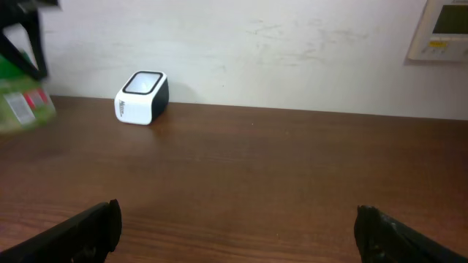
The printed barcode at 15,98 left of the gripper? Write 1 for yes and 0 for no. -> 1
how far in front of the tool tip is the printed barcode at 15,98, along the approach
In centimeters, please. -> 17.1 cm in the pointing direction.
